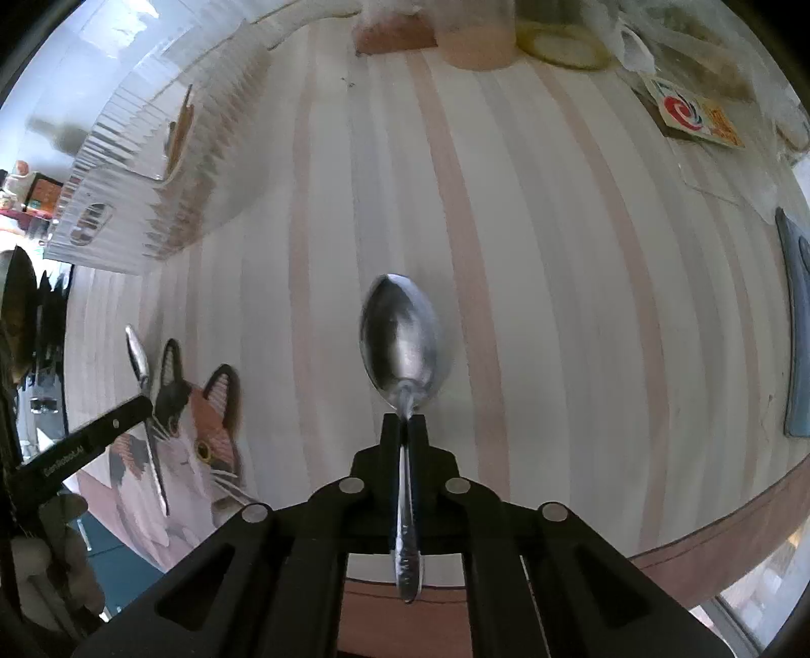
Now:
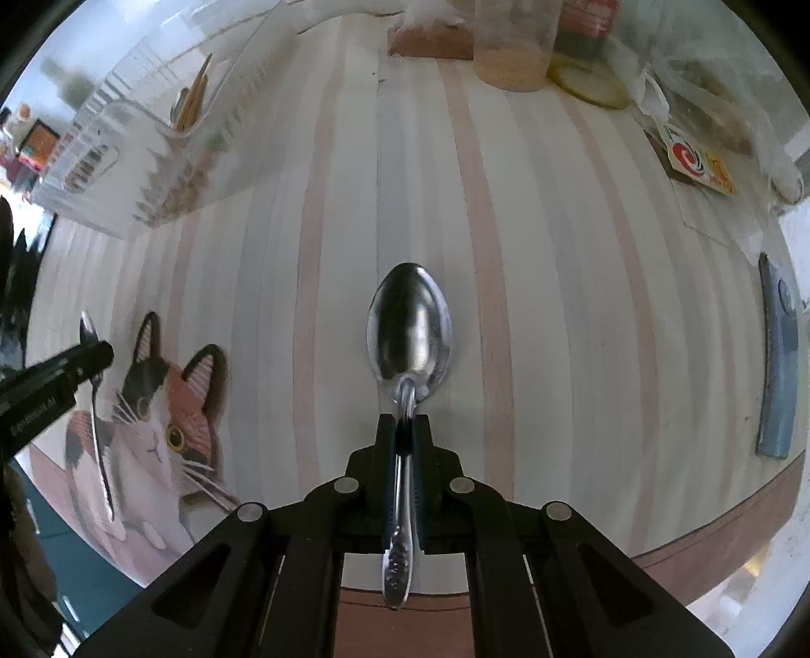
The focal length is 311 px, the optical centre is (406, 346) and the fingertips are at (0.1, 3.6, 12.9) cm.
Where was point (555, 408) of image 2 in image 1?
[550, 401]
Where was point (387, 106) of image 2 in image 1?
[358, 110]
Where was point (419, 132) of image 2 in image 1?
[389, 131]
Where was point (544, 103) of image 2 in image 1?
[518, 77]
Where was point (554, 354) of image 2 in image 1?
[546, 344]
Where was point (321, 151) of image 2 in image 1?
[299, 168]
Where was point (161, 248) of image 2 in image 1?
[173, 280]
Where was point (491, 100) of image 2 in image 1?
[462, 84]
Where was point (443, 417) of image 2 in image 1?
[436, 417]
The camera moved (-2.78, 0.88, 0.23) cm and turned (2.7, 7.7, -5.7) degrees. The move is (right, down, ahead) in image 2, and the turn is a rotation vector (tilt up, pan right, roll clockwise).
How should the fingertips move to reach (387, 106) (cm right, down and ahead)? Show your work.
Match in image 1: (358, 110)
Lens distortion: large, but it mostly cancels out here
Without the rotation = (358, 110) rotated by (-2.7, -7.7, 5.7) degrees = (340, 121)
Shift in x = 340 - 387 = -47 px
Pixels from centre = 340 - 406 = -66 px
Depth = (focal length · move right - pixels from centre · move ahead) / shift = (311 · (-2.78) - (-66) · 0.23) / (-47) = (-864.58 - (-15.18)) / (-47) = -849.4 / (-47) = 18.1 cm
Right of the camera ≈ -1.4 cm
Down from the camera ≈ -17.9 cm
Offset = (right, down, depth) - fingertips = (-1.4, -17.9, 18.1) - (0.1, 3.6, 12.9) = (-1.5, -21.5, 5.2) cm
Between the fingers? no
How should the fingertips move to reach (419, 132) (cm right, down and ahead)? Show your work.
Match in image 1: (389, 131)
Lens distortion: large, but it mostly cancels out here
Without the rotation = (389, 131) rotated by (-2.7, -7.7, 5.7) degrees = (368, 147)
Shift in x = 368 - 419 = -51 px
Pixels from centre = 368 - 406 = -38 px
Depth = (focal length · move right - pixels from centre · move ahead) / shift = (311 · (-2.78) - (-38) · 0.23) / (-51) = (-864.58 - (-8.74)) / (-51) = -855.84 / (-51) = 16.8 cm
Right of the camera ≈ 0.8 cm
Down from the camera ≈ -13.9 cm
Offset = (right, down, depth) - fingertips = (0.8, -13.9, 16.8) - (0.1, 3.6, 12.9) = (0.7, -17.5, 3.9) cm
Between the fingers? no
